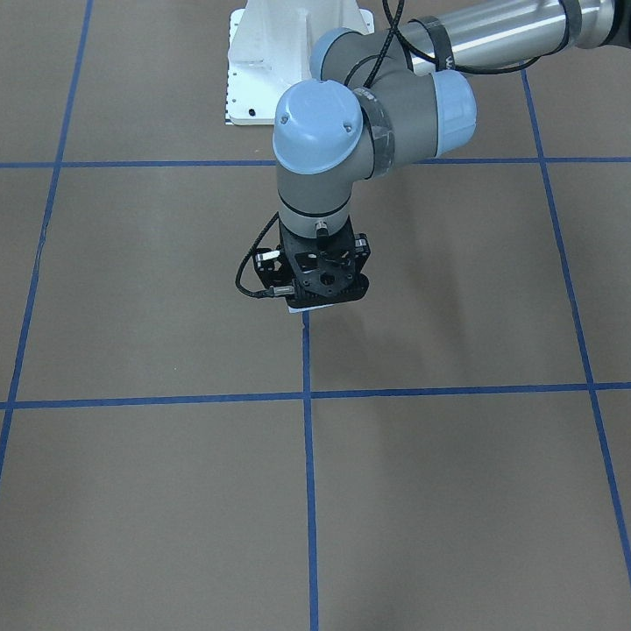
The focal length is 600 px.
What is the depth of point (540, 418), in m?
0.84
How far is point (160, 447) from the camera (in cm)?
79.6
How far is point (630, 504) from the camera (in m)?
0.79
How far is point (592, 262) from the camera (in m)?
0.95
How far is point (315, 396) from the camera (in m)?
0.83
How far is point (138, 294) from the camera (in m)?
0.89
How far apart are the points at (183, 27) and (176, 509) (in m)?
0.86
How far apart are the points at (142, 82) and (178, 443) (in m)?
0.65
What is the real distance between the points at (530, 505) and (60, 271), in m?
0.74
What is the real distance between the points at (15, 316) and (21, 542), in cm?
31.2
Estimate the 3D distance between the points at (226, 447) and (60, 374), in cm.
25.4
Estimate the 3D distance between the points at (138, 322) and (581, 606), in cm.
69.1
